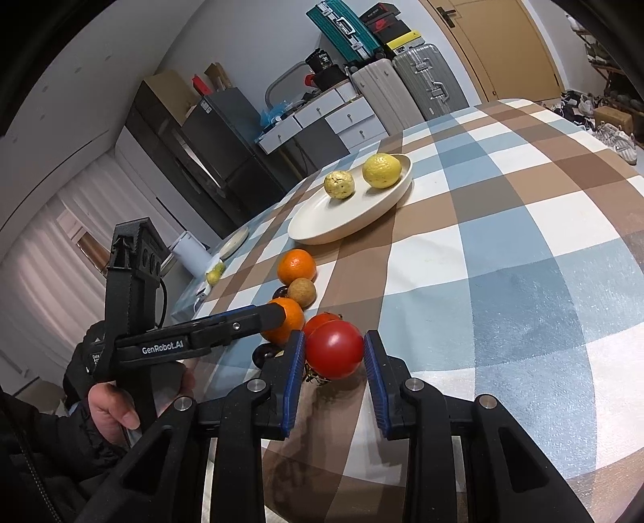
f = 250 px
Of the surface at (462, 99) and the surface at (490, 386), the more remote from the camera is the surface at (462, 99).
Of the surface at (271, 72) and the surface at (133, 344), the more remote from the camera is the surface at (271, 72).
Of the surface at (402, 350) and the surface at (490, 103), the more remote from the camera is the surface at (490, 103).
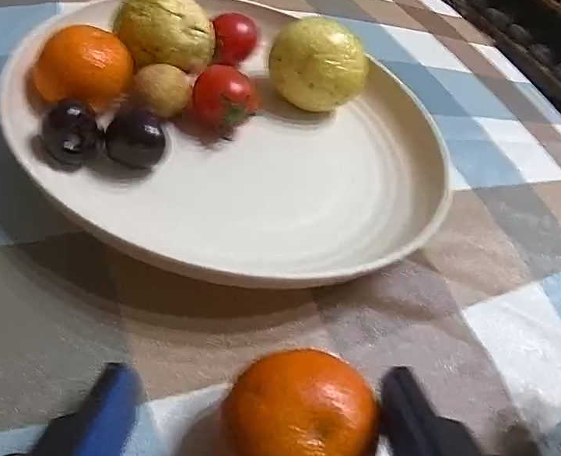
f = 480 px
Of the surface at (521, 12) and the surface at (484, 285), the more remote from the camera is the surface at (521, 12).
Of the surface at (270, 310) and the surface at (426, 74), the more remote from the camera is the surface at (426, 74).
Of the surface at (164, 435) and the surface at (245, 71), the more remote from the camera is the surface at (245, 71).
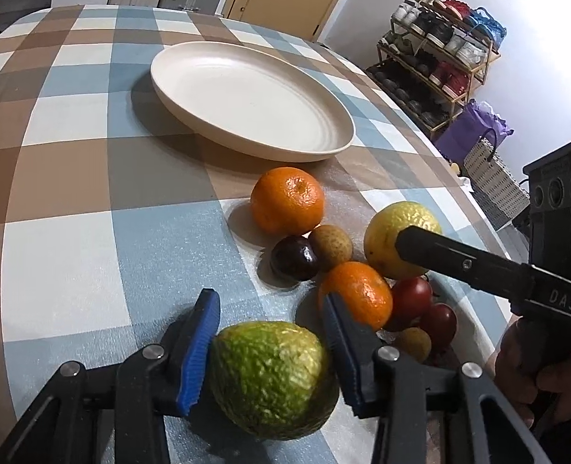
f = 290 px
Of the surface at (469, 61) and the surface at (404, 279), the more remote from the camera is the surface at (469, 61).
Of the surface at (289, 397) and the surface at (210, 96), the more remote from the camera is the surface at (210, 96).
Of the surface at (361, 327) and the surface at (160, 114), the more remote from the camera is the surface at (160, 114).
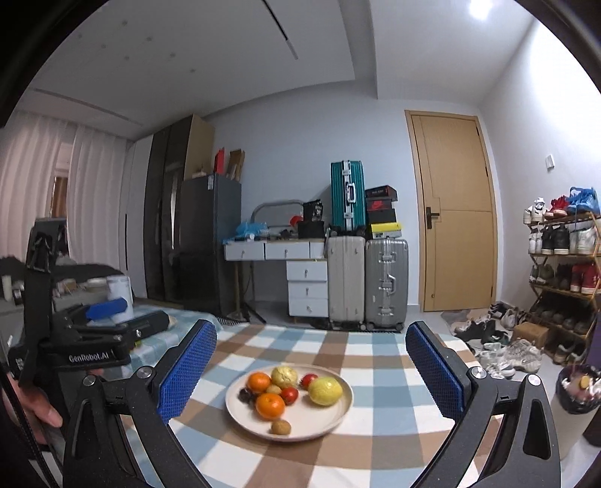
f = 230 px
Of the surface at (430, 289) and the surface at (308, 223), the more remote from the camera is the surface at (430, 289).
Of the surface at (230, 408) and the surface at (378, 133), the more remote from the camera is the surface at (378, 133).
